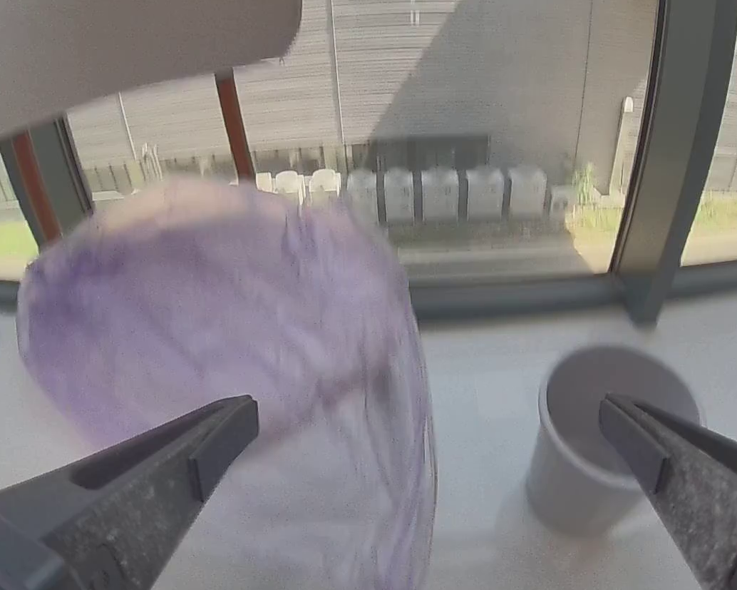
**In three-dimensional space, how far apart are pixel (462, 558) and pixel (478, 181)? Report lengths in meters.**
Around 0.703 metres.

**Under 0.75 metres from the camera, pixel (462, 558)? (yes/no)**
Yes.

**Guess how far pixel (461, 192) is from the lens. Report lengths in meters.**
Around 0.781 metres.

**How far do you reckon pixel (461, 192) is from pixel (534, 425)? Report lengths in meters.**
Around 0.504 metres.

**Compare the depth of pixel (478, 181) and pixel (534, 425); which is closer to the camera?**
Pixel (534, 425).

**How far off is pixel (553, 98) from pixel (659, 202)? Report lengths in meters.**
Around 0.323 metres.

